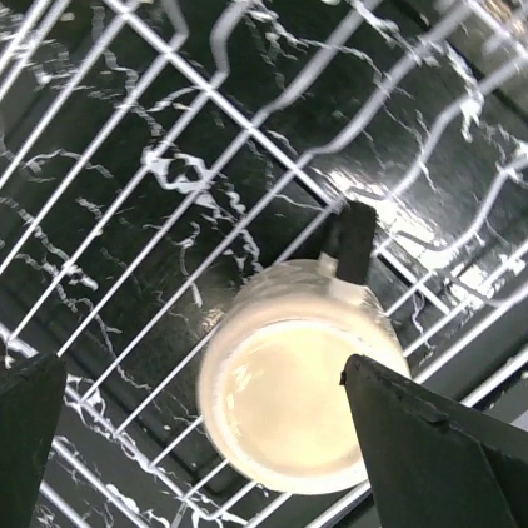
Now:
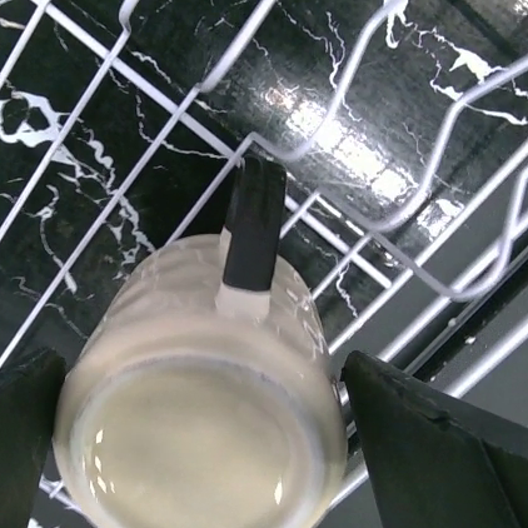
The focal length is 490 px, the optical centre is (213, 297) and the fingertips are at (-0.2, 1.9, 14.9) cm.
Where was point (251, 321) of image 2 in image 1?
[352, 304]
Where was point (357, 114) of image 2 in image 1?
[437, 185]
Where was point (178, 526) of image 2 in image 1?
[289, 454]
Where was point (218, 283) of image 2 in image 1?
[328, 280]
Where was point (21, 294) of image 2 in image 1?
[157, 304]
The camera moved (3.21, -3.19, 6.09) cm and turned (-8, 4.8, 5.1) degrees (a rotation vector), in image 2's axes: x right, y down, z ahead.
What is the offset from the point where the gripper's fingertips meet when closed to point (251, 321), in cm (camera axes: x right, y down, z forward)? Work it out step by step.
In image 1: (352, 304)
Lens distortion: small
Corrected for the turn = (352, 304) rotated by (8, -4.8, -5.1) degrees = (307, 225)
Disparity in y = 225 − 321 = -96 px
Pixels from centre = 225 − 297 = -72 px
Depth = (focal length × move down − pixels from centre × move ahead) ÷ disparity = (490 × (-3.19) − (-72) × 6.09) ÷ (-96) = (-1563.1 − (-438.48)) ÷ (-96) = -1124.62 ÷ (-96) = 11.7 cm
Right of the camera = (x − centre x) × depth ÷ focal length = (251 − 213) × 11.7 ÷ 490 = 0.9 cm
Down from the camera = (y − centre y) × depth ÷ focal length = (321 − 297) × 11.7 ÷ 490 = 0.6 cm
Offset = (right, down, depth) − fingertips = (0.9, 0.6, 11.7) − (-0.2, 1.9, 14.9) = (1.1, -1.3, -3.2) cm
Would closing now pinch that exact spot? no
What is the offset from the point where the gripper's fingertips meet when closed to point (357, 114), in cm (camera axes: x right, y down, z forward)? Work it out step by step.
In image 1: (437, 185)
Lens distortion: small
Corrected for the turn = (437, 185) rotated by (8, -4.8, -5.1) degrees = (384, 97)
Disparity in x = 384 − 357 = 27 px
Pixels from centre = 384 − 213 = 171 px
Depth = (focal length × move right − pixels from centre × move ahead) ÷ disparity = (490 × 3.21 − 171 × 6.09) ÷ 27 = (1572.9 − 1041.39) ÷ 27 = 531.51 ÷ 27 = 19.7 cm
Right of the camera = (x − centre x) × depth ÷ focal length = (357 − 213) × 19.7 ÷ 490 = 5.8 cm
Down from the camera = (y − centre y) × depth ÷ focal length = (114 − 297) × 19.7 ÷ 490 = -7.4 cm
Offset = (right, down, depth) − fingertips = (5.8, -7.4, 19.7) − (-0.2, 1.9, 14.9) = (6.0, -9.3, 4.8) cm
Would closing now pinch that exact spot? no
